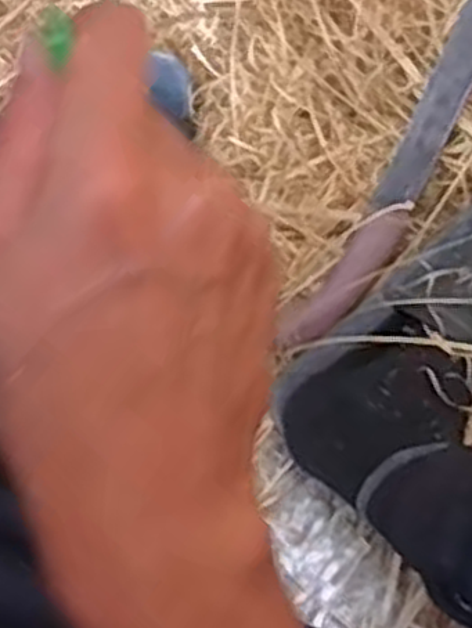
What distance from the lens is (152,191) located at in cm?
21.7

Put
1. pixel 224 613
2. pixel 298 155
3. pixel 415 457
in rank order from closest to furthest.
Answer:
1. pixel 224 613
2. pixel 415 457
3. pixel 298 155

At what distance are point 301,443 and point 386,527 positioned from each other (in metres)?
0.096

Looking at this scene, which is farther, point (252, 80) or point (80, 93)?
point (252, 80)

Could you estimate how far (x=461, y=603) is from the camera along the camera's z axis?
62.2 cm

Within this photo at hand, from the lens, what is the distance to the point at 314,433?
2.289 ft

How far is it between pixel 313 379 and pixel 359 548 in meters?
0.140

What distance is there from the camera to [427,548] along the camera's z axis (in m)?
0.610

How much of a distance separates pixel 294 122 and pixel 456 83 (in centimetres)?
12.4

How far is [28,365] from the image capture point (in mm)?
223

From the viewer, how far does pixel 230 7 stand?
0.752 m

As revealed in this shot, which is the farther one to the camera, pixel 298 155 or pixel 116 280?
pixel 298 155

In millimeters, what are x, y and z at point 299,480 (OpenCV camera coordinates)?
(48, 124, 777)

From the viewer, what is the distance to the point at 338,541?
0.770 m

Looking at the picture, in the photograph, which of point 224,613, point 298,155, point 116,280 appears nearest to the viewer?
point 116,280

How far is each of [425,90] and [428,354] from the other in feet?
0.667

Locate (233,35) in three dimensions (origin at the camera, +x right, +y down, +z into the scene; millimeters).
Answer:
(-2, -220, 754)

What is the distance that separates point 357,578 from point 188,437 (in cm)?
56.5

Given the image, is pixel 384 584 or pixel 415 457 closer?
pixel 415 457

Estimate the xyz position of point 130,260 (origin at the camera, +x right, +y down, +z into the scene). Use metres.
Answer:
(-0.023, -0.012, 0.217)

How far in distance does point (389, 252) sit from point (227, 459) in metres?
0.502

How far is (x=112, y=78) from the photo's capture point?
0.217 meters

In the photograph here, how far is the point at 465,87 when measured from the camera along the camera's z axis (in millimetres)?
715
